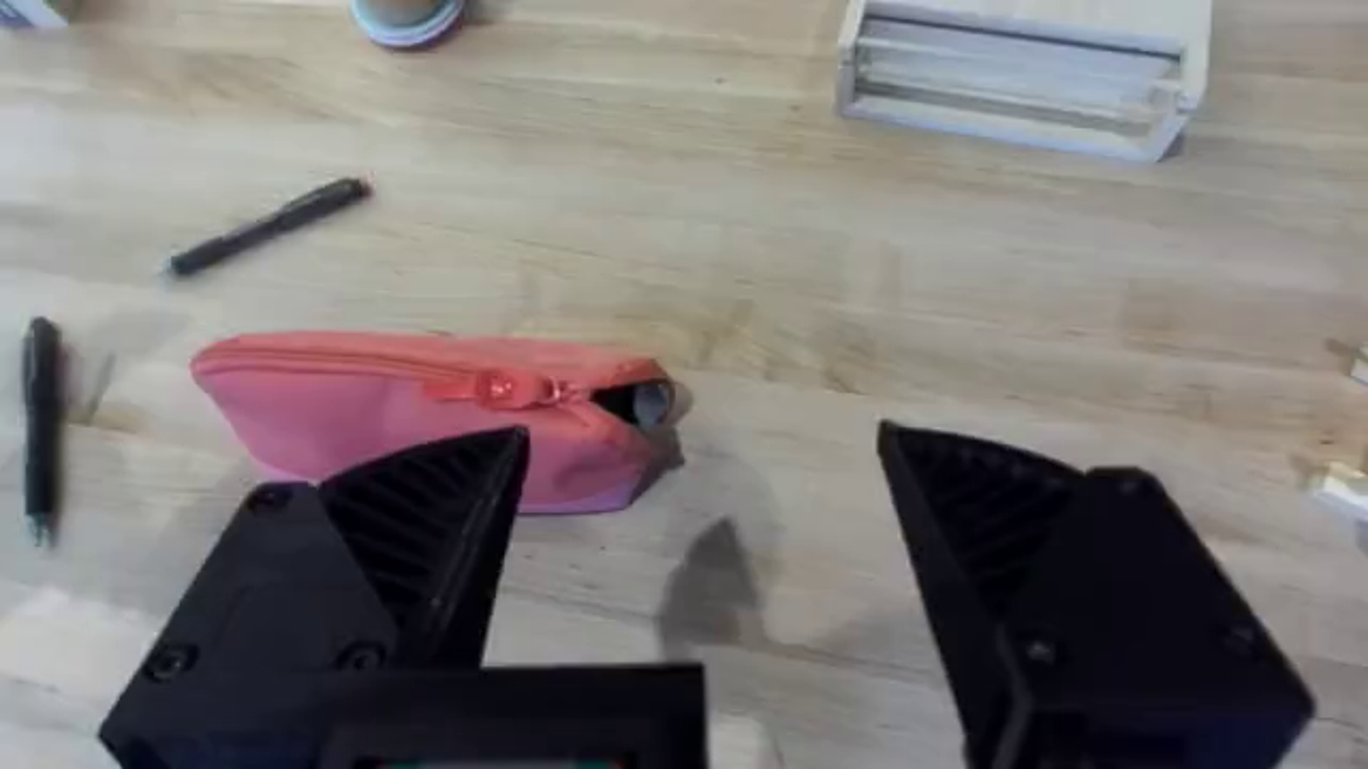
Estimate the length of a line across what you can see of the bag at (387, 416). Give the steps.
Physical size ≈ 22.4 cm
Opposite edges: (216, 405), (674, 435)
Apparent size = √((674 − 216)² + (435 − 405)²) = 459 px
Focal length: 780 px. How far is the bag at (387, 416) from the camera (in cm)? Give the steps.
Depth = focal length × physical size ÷ apparent size = 780 × 22.4 ÷ 459 = 38.1 cm
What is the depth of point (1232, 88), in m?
0.447
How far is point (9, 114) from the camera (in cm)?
55.8
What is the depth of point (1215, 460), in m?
0.383
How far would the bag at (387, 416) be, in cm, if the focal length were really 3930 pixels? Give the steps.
Depth = focal length × physical size ÷ apparent size = 3930 × 22.4 ÷ 459 = 191.8 cm
